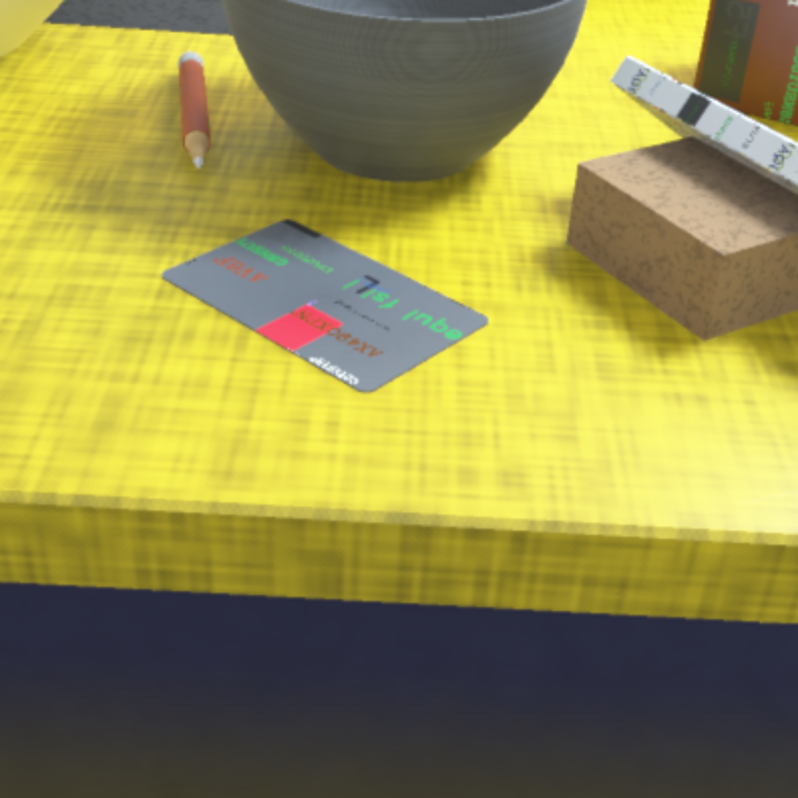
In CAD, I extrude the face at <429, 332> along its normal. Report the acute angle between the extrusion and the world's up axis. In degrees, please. 0
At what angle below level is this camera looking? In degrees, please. 36
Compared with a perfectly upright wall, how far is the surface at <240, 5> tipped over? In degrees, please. 6
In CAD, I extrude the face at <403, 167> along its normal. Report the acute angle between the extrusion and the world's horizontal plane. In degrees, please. 41
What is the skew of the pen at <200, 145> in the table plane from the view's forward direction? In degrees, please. 11
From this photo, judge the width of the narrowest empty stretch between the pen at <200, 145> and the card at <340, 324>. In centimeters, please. 4.1
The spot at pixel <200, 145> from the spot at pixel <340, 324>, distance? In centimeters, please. 11.4
